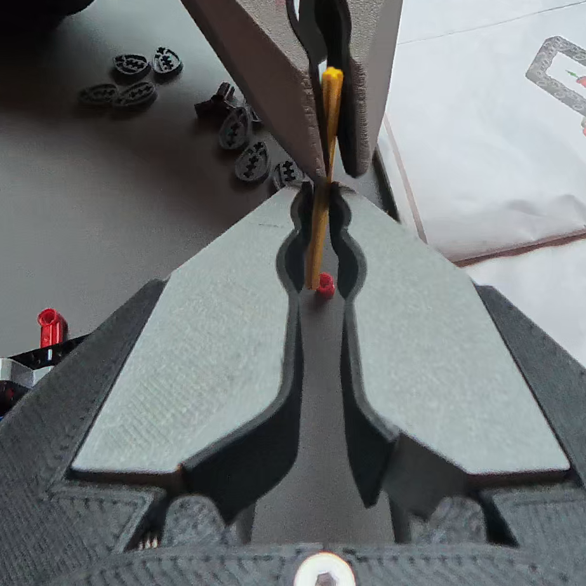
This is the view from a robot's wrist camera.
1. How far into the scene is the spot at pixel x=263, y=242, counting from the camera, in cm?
It's roughly 10.7 centimeters from the lens.
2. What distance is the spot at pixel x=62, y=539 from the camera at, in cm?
About 6.3 centimeters from the camera.
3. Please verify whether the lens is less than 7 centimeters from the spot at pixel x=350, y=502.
Nope.
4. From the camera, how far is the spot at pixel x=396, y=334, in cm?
It's about 8.5 centimeters away.
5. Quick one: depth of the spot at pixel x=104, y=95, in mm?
Around 267 millimeters.
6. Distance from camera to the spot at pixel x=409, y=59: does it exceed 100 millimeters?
Yep.
